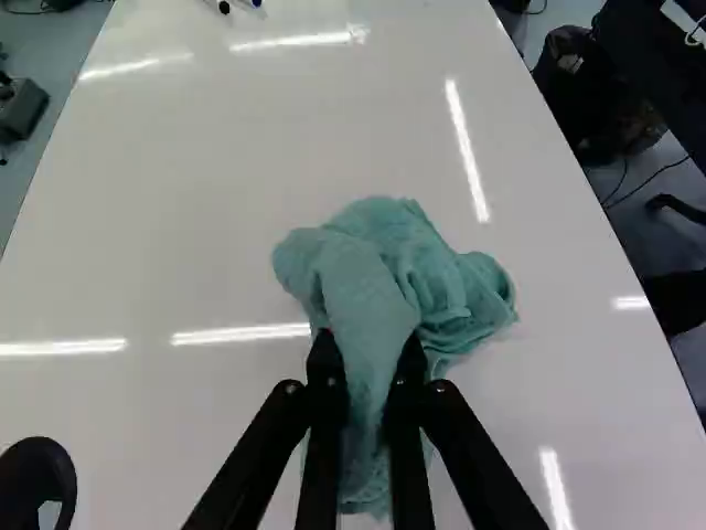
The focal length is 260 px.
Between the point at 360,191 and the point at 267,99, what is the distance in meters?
0.176

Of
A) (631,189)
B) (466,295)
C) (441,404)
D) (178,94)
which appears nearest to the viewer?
(441,404)

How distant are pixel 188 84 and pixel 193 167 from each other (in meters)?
0.143

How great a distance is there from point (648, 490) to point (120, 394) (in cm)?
38.2

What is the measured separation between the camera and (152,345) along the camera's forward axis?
0.212 metres

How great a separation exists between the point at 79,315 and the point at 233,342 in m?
0.144

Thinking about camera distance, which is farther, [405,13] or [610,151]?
[610,151]

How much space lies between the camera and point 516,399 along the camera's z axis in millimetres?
189

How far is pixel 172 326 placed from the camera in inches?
8.55

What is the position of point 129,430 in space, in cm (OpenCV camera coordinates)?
(-17.2, 11.4, 18.8)

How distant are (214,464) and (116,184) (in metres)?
0.293

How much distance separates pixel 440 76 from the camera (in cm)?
31.6

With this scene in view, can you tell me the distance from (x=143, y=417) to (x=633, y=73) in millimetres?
1015

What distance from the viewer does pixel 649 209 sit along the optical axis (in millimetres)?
1126

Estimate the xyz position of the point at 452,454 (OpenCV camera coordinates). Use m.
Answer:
(0.036, 0.073, 0.106)

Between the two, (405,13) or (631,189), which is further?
(631,189)

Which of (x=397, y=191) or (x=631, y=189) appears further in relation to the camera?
(x=631, y=189)

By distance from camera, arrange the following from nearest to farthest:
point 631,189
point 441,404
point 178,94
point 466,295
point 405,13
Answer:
point 441,404 < point 466,295 < point 178,94 < point 405,13 < point 631,189

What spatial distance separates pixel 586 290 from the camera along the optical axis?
217mm

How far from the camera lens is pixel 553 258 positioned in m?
0.229

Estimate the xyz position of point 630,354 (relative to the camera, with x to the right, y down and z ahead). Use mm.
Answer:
(205, 62, 198)

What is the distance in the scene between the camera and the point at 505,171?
10.39 inches

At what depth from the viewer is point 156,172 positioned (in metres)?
0.279
